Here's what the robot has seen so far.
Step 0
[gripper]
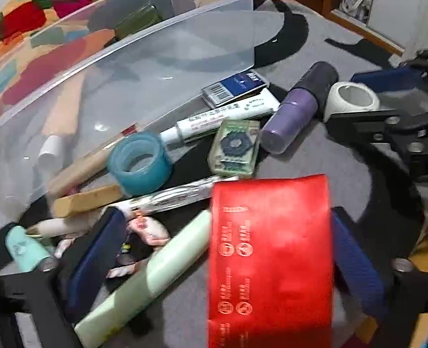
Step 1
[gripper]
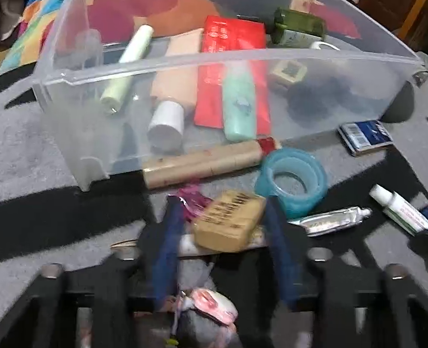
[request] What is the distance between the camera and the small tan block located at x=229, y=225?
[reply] Approximately 11.0 centimetres
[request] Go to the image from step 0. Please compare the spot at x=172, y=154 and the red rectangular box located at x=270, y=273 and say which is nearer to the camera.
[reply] The red rectangular box located at x=270, y=273
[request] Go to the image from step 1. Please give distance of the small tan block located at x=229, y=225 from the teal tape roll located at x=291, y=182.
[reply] Approximately 6.4 centimetres
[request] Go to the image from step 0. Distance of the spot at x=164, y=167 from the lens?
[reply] Approximately 16.2 centimetres
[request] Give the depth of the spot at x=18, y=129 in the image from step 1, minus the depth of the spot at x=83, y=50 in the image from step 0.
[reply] -10.9 centimetres
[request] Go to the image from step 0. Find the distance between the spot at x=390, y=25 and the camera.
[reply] Approximately 97.2 centimetres
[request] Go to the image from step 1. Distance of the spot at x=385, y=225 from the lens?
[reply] Approximately 14.4 centimetres
